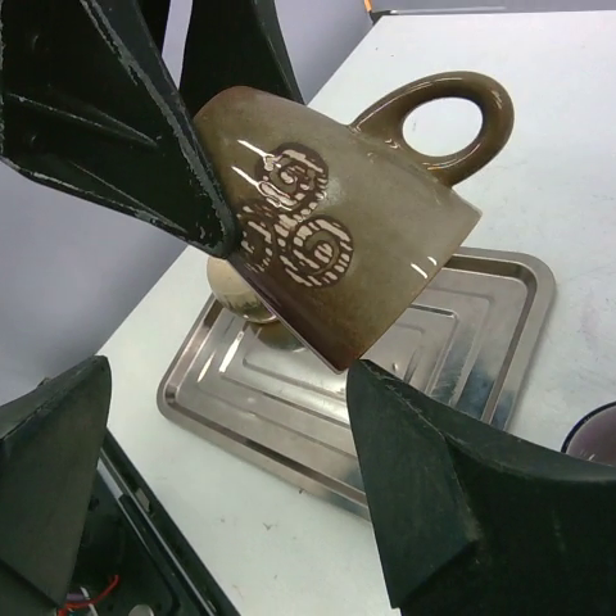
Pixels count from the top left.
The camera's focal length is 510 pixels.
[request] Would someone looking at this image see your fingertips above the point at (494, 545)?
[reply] yes
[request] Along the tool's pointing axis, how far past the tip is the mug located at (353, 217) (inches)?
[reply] around 1.0 inches
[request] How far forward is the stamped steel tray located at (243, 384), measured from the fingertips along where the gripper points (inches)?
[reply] around 7.7 inches
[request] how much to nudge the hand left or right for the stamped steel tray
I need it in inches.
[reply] right: 0.3 inches
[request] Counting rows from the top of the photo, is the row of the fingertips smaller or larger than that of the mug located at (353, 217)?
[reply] larger
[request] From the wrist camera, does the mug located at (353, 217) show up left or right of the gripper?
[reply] right
